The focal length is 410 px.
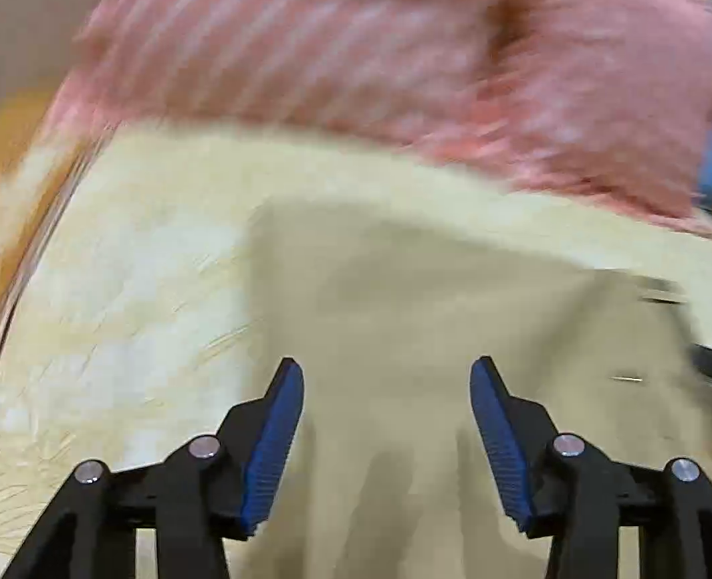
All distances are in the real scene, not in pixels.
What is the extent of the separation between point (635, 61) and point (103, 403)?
2.048ft

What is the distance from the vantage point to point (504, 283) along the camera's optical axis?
0.922ft

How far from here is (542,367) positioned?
23.2 centimetres

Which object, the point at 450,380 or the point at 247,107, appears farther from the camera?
the point at 247,107

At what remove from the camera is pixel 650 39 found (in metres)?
0.358

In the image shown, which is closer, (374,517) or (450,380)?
(374,517)

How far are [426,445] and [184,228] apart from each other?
0.208m

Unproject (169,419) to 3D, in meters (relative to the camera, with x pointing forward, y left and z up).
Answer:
(0.170, 0.087, -0.060)

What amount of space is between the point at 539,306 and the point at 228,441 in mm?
246

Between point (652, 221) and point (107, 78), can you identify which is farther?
point (652, 221)

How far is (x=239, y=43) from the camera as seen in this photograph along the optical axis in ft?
1.105

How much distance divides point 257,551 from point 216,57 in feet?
1.313

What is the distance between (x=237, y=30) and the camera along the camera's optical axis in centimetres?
33.0

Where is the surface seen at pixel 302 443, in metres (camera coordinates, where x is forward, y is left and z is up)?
(0.176, 0.025, -0.070)

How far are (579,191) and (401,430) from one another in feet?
1.398

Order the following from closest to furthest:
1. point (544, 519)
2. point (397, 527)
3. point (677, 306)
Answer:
1. point (544, 519)
2. point (397, 527)
3. point (677, 306)

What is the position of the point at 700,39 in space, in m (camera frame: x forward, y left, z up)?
(0.367, -0.523, 0.381)

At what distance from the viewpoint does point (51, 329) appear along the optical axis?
0.184m

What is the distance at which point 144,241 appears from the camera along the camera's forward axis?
247mm

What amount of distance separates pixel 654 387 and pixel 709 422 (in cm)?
6.8

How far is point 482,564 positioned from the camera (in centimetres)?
14.5

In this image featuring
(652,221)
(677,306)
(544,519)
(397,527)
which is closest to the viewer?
(544,519)

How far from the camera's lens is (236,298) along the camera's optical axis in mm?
227
